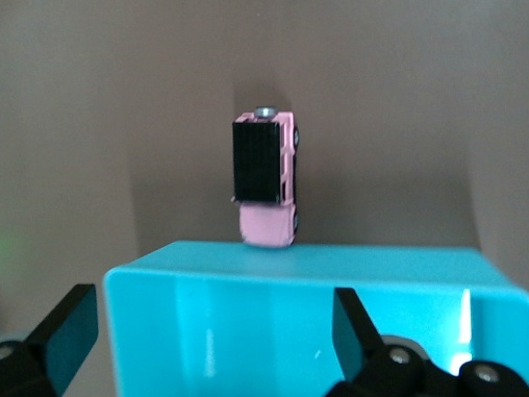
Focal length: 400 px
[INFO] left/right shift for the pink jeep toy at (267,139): right: 3.1 centimetres
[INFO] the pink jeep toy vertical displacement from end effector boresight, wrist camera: up: 4.7 centimetres
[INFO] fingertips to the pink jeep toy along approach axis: 18.4 centimetres
